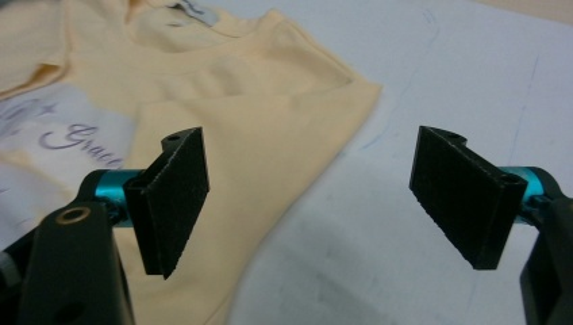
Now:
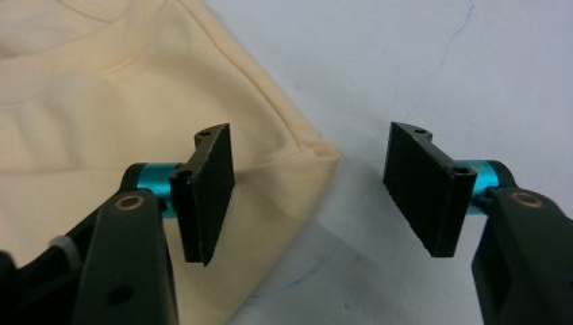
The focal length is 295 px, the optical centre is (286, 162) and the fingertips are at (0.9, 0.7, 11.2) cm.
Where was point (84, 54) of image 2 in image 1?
[231, 49]
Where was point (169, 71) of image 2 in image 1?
[281, 56]
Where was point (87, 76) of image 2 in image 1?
[235, 58]
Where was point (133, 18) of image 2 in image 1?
[259, 31]
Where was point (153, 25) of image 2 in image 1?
[271, 34]
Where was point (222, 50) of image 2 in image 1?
[313, 45]
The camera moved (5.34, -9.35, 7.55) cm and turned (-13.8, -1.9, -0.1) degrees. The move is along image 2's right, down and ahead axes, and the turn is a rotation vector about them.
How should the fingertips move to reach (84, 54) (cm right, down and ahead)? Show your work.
Match in image 1: (231, 49)
Lens distortion: small
With the camera's turn undone = (231, 49) rotated by (13.8, 1.9, 0.1) degrees = (235, -42)
Disparity in x = 235 - 84 = 151 px
Pixels from centre = 235 - 286 = -51 px
Depth = (focal length * move right - pixels from centre * move ahead) / disparity = (295 * 5.34 - (-51) * 7.55) / 151 = (1575.3 - (-385.05)) / 151 = 1960.35 / 151 = 13.0 cm
Right of the camera = (x - centre x) * depth / focal length = (84 - 286) * 13.0 / 295 = -8.9 cm
Down from the camera = (y - centre y) * depth / focal length = (54 - 162) * 13.0 / 295 = -4.8 cm
From the fingertips = (right, down, depth) - fingertips = (-8.9, -4.8, 13.0) - (0.9, 0.7, 11.2) = (-9.8, -5.5, 1.8) cm
Between the fingers? no
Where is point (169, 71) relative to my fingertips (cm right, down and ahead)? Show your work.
Match in image 1: (281, 56)
Lens distortion: small
With the camera's turn undone = (281, 56) rotated by (13.8, 1.9, 0.1) degrees = (291, -34)
Disparity in x = 291 - 169 = 122 px
Pixels from centre = 291 - 286 = 5 px
Depth = (focal length * move right - pixels from centre * move ahead) / disparity = (295 * 5.34 - 5 * 7.55) / 122 = (1575.3 - 37.75) / 122 = 1537.55 / 122 = 12.6 cm
Right of the camera = (x - centre x) * depth / focal length = (169 - 286) * 12.6 / 295 = -5.0 cm
Down from the camera = (y - centre y) * depth / focal length = (71 - 162) * 12.6 / 295 = -3.9 cm
From the fingertips = (right, down, depth) - fingertips = (-5.0, -3.9, 12.6) - (0.9, 0.7, 11.2) = (-5.9, -4.6, 1.4) cm
Between the fingers? no
